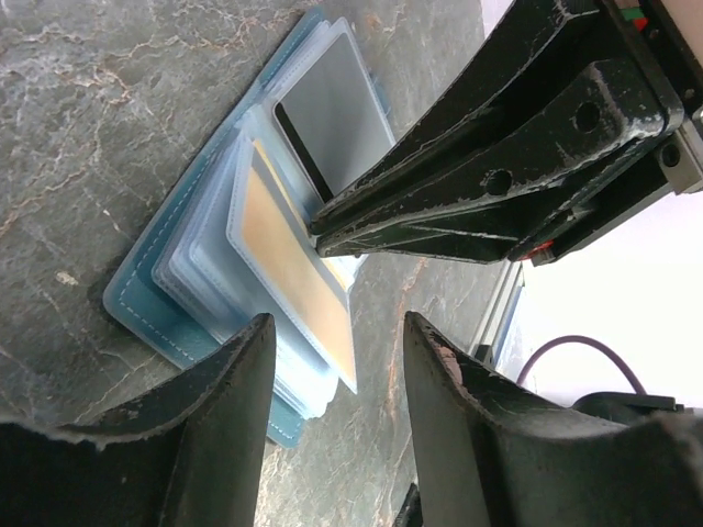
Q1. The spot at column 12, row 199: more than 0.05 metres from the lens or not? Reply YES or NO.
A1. YES

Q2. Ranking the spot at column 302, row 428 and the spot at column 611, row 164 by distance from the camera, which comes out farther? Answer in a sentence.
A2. The spot at column 302, row 428 is the more distant one.

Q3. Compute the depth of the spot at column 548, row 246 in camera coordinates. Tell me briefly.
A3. Close to 0.194 metres.

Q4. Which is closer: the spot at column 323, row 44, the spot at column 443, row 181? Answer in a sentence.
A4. That would be the spot at column 443, row 181.

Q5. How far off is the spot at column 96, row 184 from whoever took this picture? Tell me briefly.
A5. 0.123 metres, roughly.

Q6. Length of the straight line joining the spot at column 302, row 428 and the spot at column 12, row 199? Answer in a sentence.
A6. My estimate is 0.135 metres.

